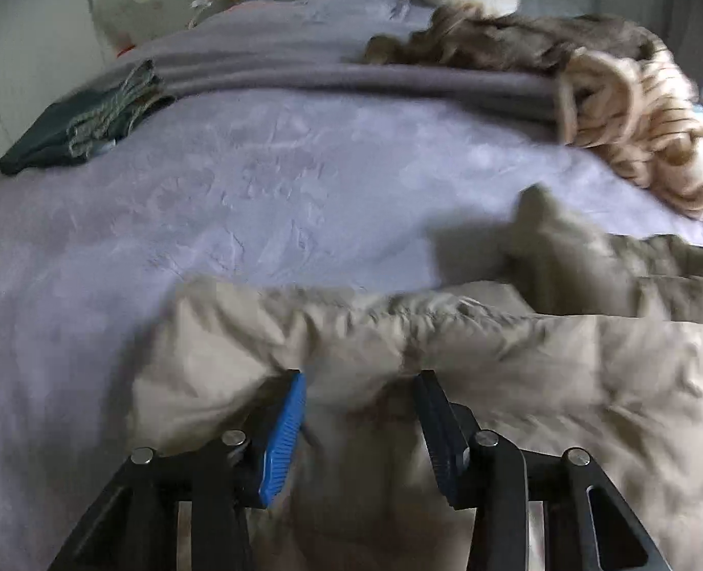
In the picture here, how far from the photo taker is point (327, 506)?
0.101 m

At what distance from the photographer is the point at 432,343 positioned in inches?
5.27

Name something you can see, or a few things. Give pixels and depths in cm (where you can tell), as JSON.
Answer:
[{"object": "lilac bed cover", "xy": [201, 203], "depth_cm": 22.9}, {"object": "dark green fringed cloth", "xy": [80, 127]}, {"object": "large beige padded garment", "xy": [534, 383]}, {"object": "brown furry throw", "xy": [509, 40]}, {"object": "folded grey blanket", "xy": [355, 75], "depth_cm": 33.3}]

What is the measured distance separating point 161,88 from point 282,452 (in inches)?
21.71

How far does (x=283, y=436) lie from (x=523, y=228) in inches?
6.55

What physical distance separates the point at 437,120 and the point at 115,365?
0.385 metres

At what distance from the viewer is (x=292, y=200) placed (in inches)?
9.12

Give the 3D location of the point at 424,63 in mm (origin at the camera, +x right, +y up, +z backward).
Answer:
(95, 294, -331)

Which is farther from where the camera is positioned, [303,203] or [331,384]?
[303,203]

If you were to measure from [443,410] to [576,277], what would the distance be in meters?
0.112

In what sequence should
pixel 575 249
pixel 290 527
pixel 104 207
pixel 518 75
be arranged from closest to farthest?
pixel 290 527 < pixel 575 249 < pixel 104 207 < pixel 518 75

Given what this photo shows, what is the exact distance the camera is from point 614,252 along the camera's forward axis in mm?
139

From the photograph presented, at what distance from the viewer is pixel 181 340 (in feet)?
0.378

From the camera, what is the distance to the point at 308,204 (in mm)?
230

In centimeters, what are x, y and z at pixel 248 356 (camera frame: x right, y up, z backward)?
(-4.3, -3.0, -12.6)

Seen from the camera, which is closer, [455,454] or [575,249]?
[455,454]

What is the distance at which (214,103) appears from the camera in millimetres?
342

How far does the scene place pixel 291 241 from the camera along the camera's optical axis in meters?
0.209
